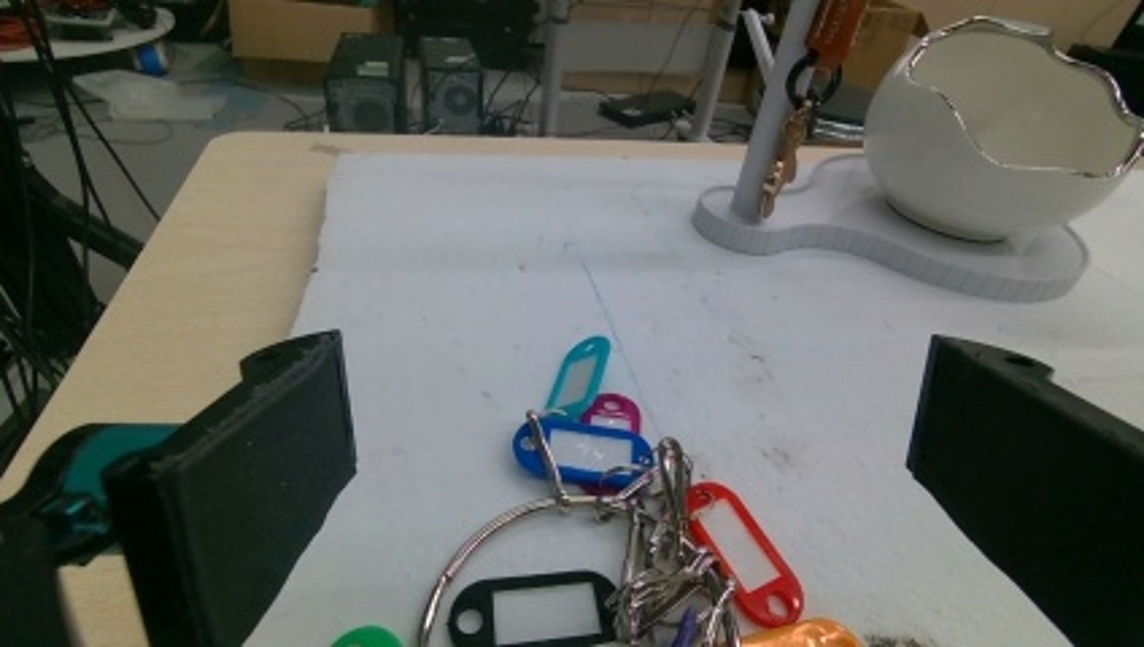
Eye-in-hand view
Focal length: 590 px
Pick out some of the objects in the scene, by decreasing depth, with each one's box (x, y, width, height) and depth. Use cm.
- cardboard box: [842, 0, 89, 92], 199.6 cm
- black speaker: [418, 38, 65, 97], 152.1 cm
- black speaker: [324, 32, 83, 100], 136.7 cm
- white ceramic bowl: [863, 19, 281, 221], 39.3 cm
- gray key holder stand: [691, 0, 399, 302], 36.6 cm
- hanging key: [761, 97, 57, 121], 29.9 cm
- key ring with tags: [418, 412, 321, 235], 17.0 cm

